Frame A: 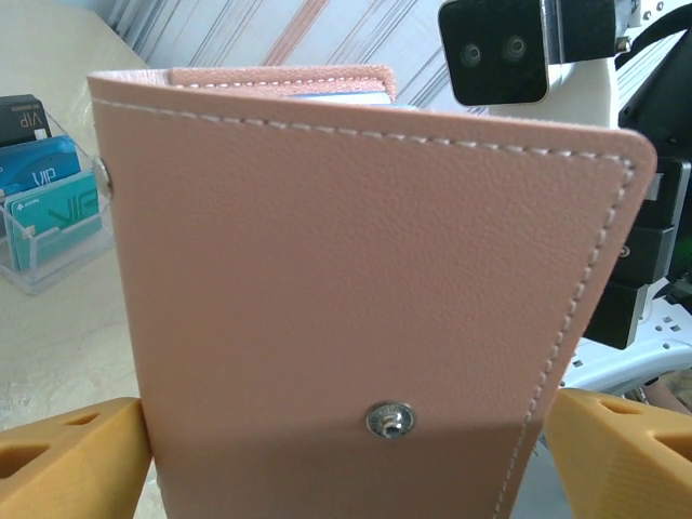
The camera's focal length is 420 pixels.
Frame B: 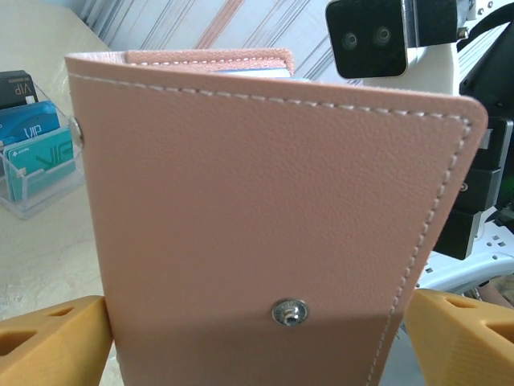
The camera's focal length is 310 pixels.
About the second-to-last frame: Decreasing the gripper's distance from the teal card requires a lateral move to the left.
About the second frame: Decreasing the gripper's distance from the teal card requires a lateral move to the left.
